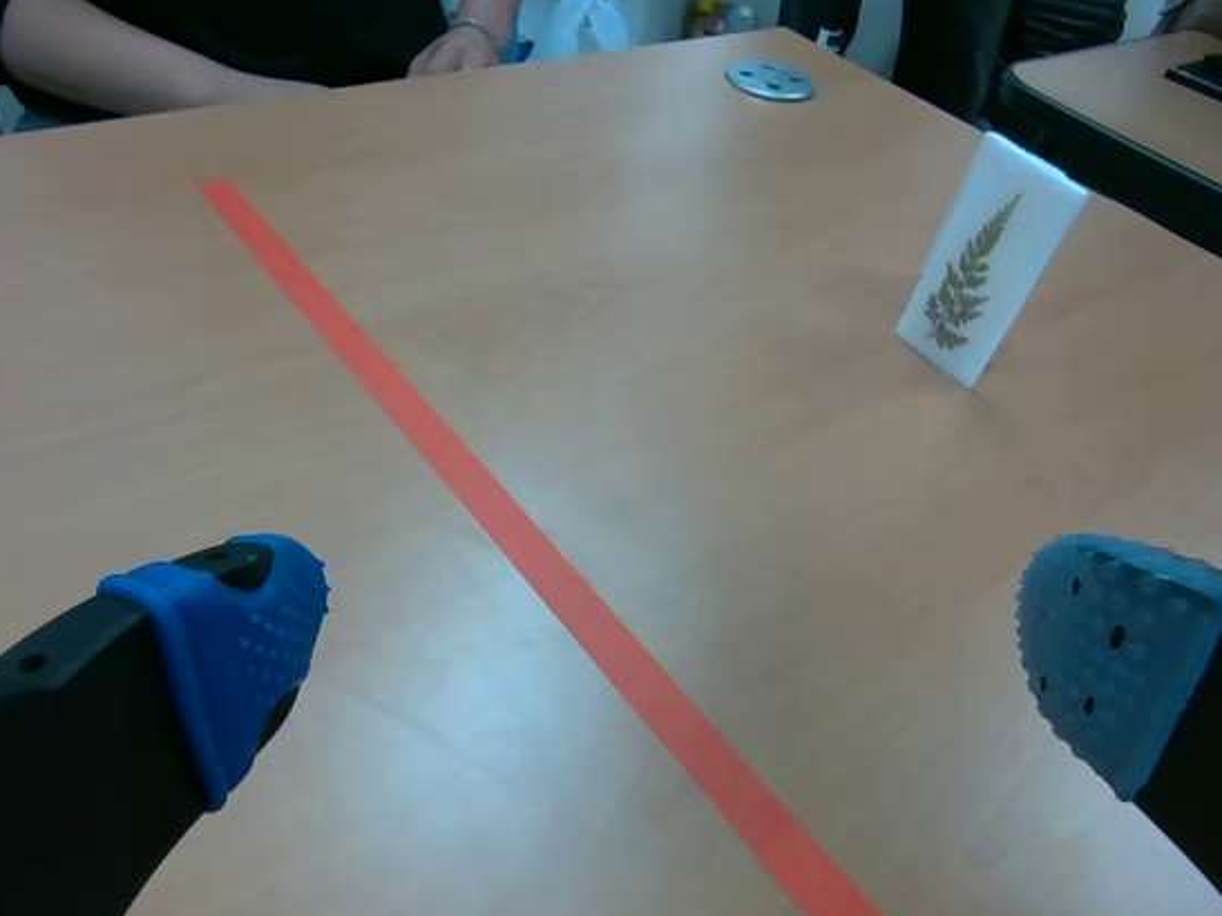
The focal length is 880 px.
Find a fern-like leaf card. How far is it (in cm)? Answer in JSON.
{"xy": [977, 260], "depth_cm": 45.1}
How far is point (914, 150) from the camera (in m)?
0.681
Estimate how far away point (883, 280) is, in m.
0.513
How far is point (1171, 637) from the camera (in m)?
0.087
